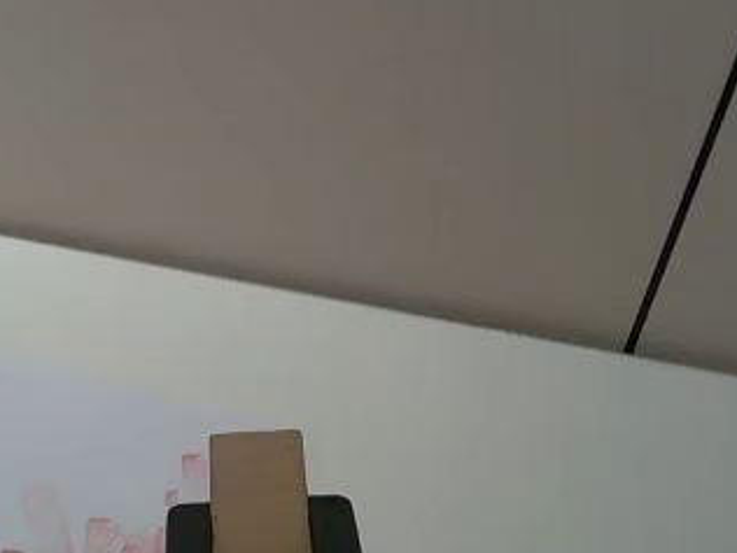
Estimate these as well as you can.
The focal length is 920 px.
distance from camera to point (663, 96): 36.9 centimetres
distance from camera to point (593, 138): 38.2 centimetres
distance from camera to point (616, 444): 38.4 centimetres
